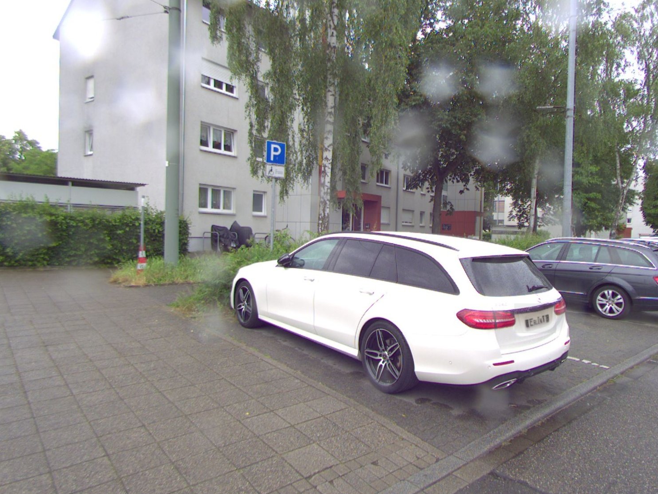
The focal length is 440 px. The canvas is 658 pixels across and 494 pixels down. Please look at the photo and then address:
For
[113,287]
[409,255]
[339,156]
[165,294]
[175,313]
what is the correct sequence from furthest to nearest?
[339,156] > [113,287] > [165,294] > [175,313] > [409,255]

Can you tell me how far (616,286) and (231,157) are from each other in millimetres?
17003

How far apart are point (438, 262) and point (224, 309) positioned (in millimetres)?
4376

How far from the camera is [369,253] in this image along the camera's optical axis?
4.76m

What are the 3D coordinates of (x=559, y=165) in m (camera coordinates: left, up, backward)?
(-14.67, 5.00, -27.12)

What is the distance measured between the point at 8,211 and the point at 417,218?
2912 centimetres

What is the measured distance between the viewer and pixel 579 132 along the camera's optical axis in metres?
18.7

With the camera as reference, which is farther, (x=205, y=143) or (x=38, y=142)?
(x=38, y=142)

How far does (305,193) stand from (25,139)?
66205 millimetres

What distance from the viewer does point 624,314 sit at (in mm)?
7840

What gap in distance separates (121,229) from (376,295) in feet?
35.2

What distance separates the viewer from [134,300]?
803 centimetres

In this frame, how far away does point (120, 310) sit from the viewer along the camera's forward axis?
714cm

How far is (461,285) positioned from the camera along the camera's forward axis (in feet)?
12.4

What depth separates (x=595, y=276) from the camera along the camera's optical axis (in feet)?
27.0

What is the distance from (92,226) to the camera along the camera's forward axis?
1253 cm

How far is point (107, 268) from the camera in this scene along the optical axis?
40.5ft

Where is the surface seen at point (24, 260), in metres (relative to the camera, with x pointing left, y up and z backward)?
(7.70, -0.32, -11.73)

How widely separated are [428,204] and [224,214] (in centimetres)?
2173

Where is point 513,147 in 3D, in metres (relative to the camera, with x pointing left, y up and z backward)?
(-9.73, 5.04, -22.71)

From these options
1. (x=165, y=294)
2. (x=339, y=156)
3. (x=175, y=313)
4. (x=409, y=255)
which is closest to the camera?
(x=409, y=255)

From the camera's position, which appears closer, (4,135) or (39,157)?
(39,157)
